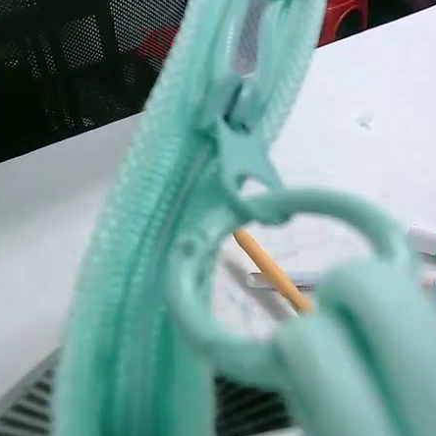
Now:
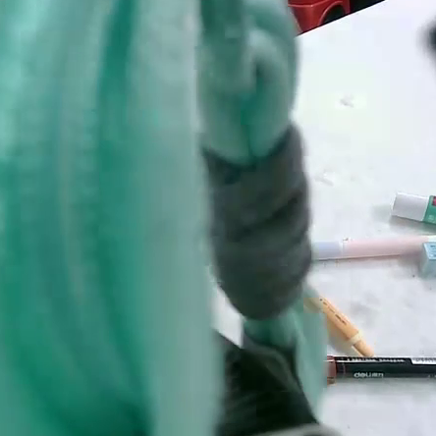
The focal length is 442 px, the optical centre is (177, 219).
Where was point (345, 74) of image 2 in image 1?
[363, 90]
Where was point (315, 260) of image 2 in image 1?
hidden
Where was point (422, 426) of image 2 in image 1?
out of view
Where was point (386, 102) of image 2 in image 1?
[404, 124]
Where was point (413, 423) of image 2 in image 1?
out of view
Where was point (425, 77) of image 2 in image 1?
out of view
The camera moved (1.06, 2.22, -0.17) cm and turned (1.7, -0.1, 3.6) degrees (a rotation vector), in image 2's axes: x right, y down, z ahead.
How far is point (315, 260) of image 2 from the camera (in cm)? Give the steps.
Match in image 1: hidden, so can't triangulate
Depth: about 30.6 cm
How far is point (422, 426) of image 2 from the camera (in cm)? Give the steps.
Match in image 1: out of view, so can't triangulate
Depth: about 22.0 cm
